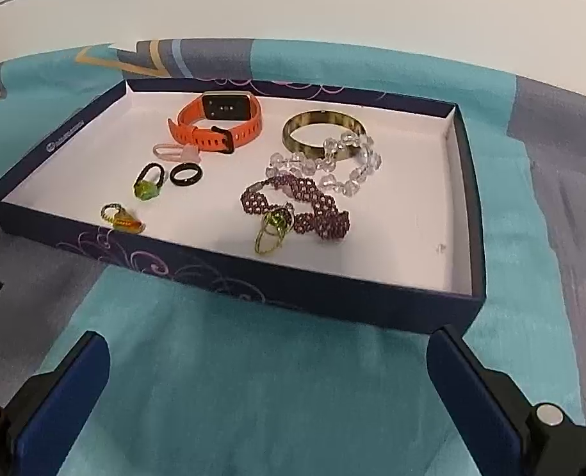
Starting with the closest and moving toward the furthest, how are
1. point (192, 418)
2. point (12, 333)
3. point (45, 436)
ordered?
point (45, 436)
point (192, 418)
point (12, 333)

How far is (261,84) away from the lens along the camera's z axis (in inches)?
11.91

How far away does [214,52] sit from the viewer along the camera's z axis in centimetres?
36.2

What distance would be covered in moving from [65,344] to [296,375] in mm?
113

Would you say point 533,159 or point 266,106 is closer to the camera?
point 533,159

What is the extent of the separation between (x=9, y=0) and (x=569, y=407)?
2.381 ft

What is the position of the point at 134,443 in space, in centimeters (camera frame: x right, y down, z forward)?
(-6.3, 8.4, 13.4)

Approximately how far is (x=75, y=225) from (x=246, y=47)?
257mm

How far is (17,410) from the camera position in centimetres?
6.3

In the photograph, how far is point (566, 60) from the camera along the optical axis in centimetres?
27.5

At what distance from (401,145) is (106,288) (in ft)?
0.73

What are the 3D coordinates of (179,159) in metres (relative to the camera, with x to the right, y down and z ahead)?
(-0.082, -0.057, 0.270)

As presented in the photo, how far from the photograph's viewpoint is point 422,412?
0.469 feet

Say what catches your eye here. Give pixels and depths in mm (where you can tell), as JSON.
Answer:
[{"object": "orange smartwatch band", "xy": [216, 122]}, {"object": "purple beaded bracelet", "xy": [303, 208]}, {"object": "shallow navy cardboard tray", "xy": [239, 279], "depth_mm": 174}, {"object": "clear bead strand", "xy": [344, 166]}, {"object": "tortoiseshell bangle", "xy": [319, 131]}, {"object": "teal-and-grey patterned cloth", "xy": [264, 423], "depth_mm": 143}]

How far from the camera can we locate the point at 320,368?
0.16 metres

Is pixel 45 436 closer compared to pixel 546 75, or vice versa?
pixel 45 436

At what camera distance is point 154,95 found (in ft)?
1.09

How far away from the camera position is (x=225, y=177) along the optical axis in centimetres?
25.5
